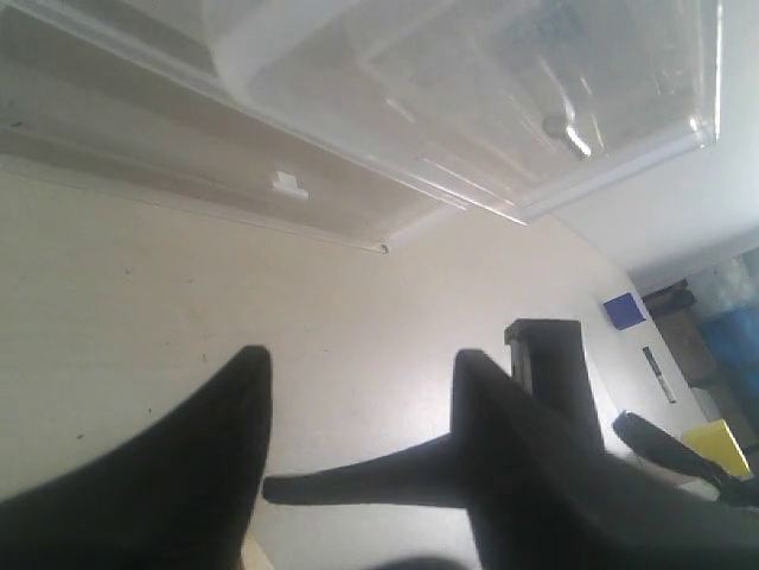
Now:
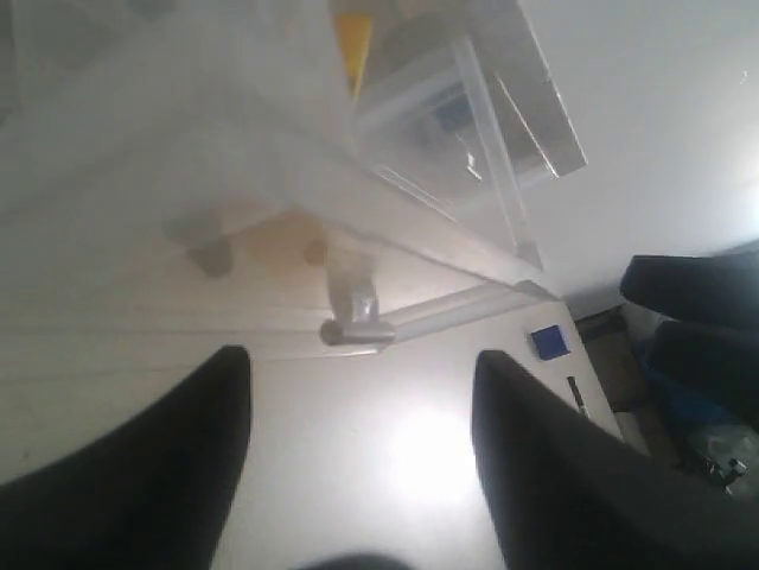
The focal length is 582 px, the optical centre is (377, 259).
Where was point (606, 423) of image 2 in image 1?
[684, 396]
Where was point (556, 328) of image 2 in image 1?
[629, 296]
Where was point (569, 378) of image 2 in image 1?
[645, 348]
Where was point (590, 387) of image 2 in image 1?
[664, 360]
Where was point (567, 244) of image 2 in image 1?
[631, 211]
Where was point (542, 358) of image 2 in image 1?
[616, 327]
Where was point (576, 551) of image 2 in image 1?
on the gripper
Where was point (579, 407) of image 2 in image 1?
[656, 378]
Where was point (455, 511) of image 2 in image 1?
hidden
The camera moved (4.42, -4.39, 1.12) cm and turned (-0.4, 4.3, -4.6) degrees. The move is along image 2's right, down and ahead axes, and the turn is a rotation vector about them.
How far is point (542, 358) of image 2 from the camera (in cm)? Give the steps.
Same point in image 1: (616, 327)
Lens distortion: small
Without the rotation = (616, 327) rotated by (0.4, -4.3, 4.6) degrees = (560, 338)
Disparity in y = 338 - 358 = -20 px
Pixels from centre = 338 - 259 = 79 px
Depth = (focal length * move down - pixels from centre * move ahead) / disparity = (582 * (-4.39) - 79 * 1.12) / (-20) = (-2554.98 - 88.48) / (-20) = -2643.46 / (-20) = 132.2 cm
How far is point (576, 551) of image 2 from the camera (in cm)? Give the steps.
Same point in image 1: it moves with the camera, so can't triangulate
Depth by eye ≈ 7.3 cm
